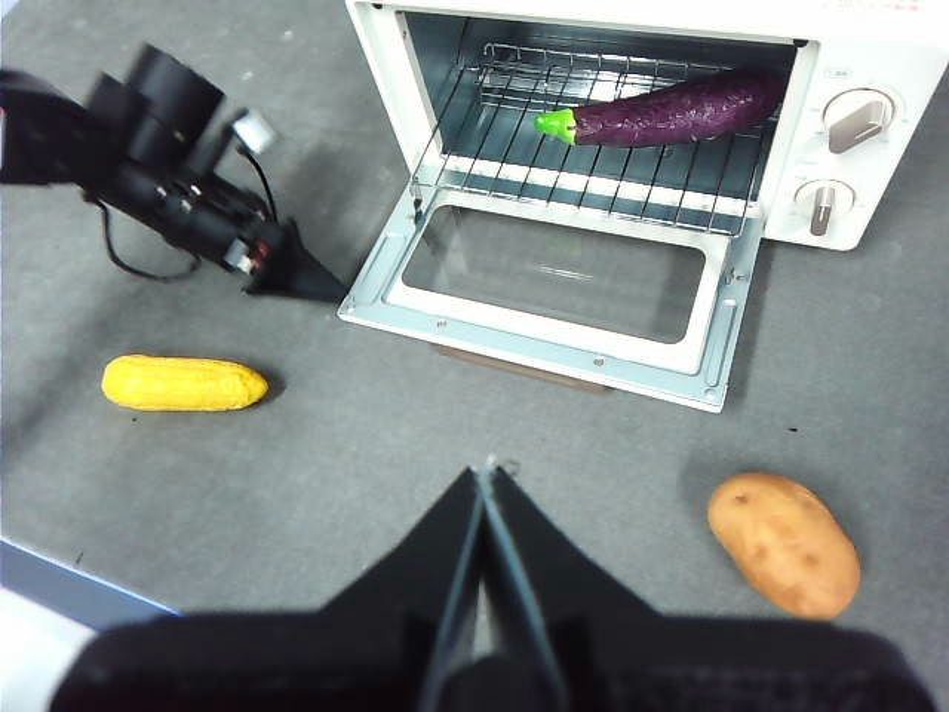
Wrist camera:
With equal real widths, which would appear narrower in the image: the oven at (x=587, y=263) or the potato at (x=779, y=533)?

The oven

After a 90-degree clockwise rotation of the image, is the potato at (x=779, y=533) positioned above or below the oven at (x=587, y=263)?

Below

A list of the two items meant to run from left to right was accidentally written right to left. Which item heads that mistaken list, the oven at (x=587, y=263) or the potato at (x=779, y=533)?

The potato

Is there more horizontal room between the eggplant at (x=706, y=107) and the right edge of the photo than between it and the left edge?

No

